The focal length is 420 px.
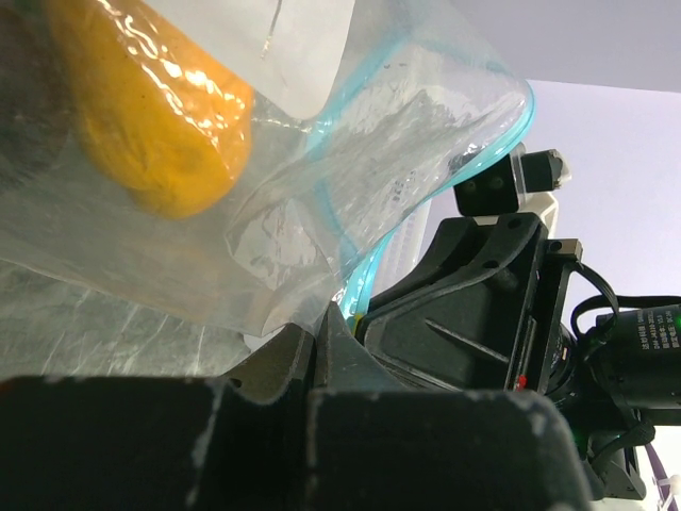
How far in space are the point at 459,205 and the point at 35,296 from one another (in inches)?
9.34

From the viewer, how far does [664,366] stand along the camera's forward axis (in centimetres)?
21.8

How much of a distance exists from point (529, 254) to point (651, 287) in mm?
698

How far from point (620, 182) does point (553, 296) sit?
2.383 feet

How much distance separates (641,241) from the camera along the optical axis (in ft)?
2.442

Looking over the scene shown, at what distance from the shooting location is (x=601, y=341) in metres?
0.239

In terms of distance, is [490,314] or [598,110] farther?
[598,110]

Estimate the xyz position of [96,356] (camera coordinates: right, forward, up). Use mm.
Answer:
(-132, 225, -53)

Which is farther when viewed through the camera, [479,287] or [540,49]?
[540,49]

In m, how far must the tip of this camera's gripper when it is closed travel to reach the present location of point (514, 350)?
0.097

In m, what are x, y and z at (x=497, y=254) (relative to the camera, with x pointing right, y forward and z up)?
(0.076, 0.199, 0.002)

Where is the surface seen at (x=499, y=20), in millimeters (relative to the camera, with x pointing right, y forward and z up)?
(291, 747, 430)

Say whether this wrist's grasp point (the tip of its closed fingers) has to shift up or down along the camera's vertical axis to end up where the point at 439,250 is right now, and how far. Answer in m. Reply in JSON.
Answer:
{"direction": "up", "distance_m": 0.022}

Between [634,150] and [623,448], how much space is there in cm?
70.9

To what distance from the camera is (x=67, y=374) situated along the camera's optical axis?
210 millimetres

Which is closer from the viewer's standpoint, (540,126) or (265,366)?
(265,366)

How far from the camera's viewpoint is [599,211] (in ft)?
2.538

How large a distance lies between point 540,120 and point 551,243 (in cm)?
74.2

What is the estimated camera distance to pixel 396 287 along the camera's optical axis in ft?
0.623

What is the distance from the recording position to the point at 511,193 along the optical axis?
0.248m

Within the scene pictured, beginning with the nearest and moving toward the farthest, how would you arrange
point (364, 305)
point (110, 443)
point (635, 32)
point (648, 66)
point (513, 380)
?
point (110, 443)
point (364, 305)
point (513, 380)
point (635, 32)
point (648, 66)

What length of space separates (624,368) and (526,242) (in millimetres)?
101

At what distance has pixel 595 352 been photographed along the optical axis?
242 mm

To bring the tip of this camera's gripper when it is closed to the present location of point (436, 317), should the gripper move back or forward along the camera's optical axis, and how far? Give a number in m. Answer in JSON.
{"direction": "forward", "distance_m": 0.026}

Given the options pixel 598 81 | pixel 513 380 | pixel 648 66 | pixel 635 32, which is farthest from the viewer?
pixel 598 81

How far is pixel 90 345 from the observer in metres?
0.221

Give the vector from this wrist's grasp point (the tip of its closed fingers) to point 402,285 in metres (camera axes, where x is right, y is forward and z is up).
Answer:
(0.035, 0.043, 0.005)
